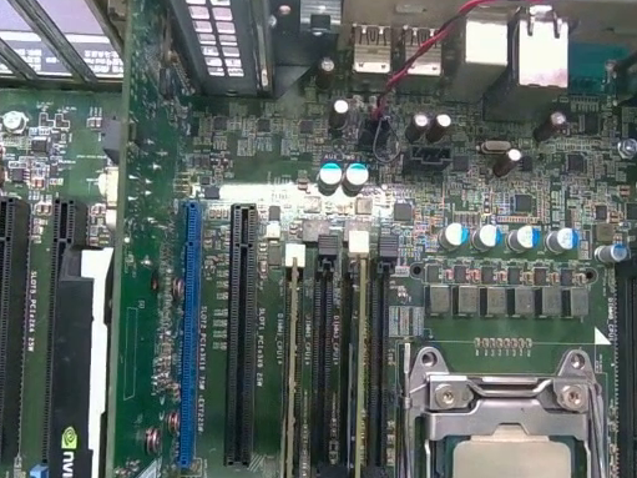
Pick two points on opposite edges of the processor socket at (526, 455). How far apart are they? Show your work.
Actual size ≈ 7.6 cm
Endpoints: (399, 453), (607, 457)
Apparent size = √((607 − 399)² + (457 − 453)²) = 208 px
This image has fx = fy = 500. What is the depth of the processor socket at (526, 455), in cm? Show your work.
Depth = focal length × actual size / apparent size = 500 × 7.6 / 208 = 18.3 cm
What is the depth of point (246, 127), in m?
0.181
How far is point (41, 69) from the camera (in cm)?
16.8
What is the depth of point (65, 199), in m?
0.177
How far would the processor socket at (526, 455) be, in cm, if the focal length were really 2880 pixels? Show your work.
Depth = focal length × actual size / apparent size = 2880 × 7.6 / 208 = 105.2 cm
